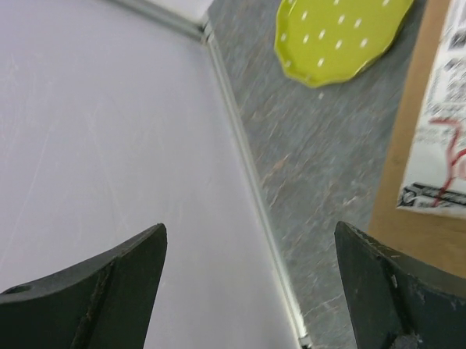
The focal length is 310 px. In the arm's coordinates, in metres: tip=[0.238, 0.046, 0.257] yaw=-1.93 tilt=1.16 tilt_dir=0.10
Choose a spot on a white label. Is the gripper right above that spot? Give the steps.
White label: pixel (451, 176)
Going straight down, the gripper lands at: (423, 219)
Offset right in the image ≈ 0.073 m
Offset up in the image ≈ 0.023 m
Image right, in the arm's axes = (cos(yaw), sin(yaw)) = (cos(-1.93), sin(-1.93)) = (-0.352, -0.936)
Image up, in the arm's axes = (-sin(yaw), cos(yaw)) = (0.936, -0.352)
Move = offset right × image right + offset up × image up = 0.073 × (-0.352, -0.936) + 0.023 × (0.936, -0.352) = (-0.004, -0.076) m
Goal = tip + move = (0.238, 0.046) + (-0.004, -0.076) = (0.234, -0.030) m
Distance to move = √((-0.004)² + (-0.076)²) = 0.076 m
Lined up (within 0.02 m)? 0.076 ≥ 0.02, so no
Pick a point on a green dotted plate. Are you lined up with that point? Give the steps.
Green dotted plate: pixel (329, 39)
Going straight down, the gripper lands at: (423, 219)
Offset right in the image ≈ -0.096 m
Offset up in the image ≈ 0.234 m
Image right, in the arm's axes = (cos(yaw), sin(yaw)) = (cos(-1.93), sin(-1.93)) = (-0.352, -0.936)
Image up, in the arm's axes = (-sin(yaw), cos(yaw)) = (0.936, -0.352)
Move = offset right × image right + offset up × image up = -0.096 × (-0.352, -0.936) + 0.234 × (0.936, -0.352) = (0.253, 0.007) m
Goal = tip + move = (0.238, 0.046) + (0.253, 0.007) = (0.491, 0.053) m
Distance to move = √(0.253² + 0.007²) = 0.253 m
Lined up (within 0.02 m)? 0.253 ≥ 0.02, so no
